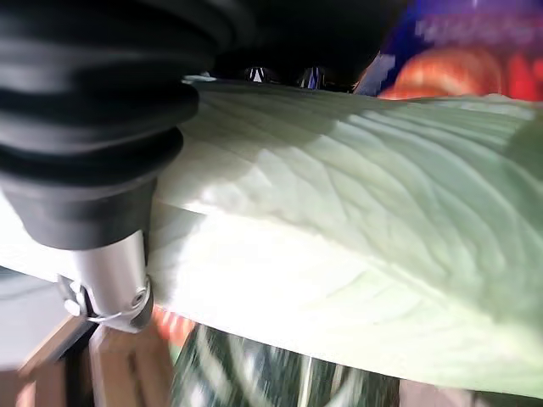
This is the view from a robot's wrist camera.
Measured from the camera, point (x=117, y=273) is 0.085 meters away.
Measured from the camera, point (x=212, y=287) is 0.111 meters away.
The distance between the lens and point (x=135, y=203) is 0.074 meters.
Point (x=456, y=217) has a depth from the camera of 0.091 meters.
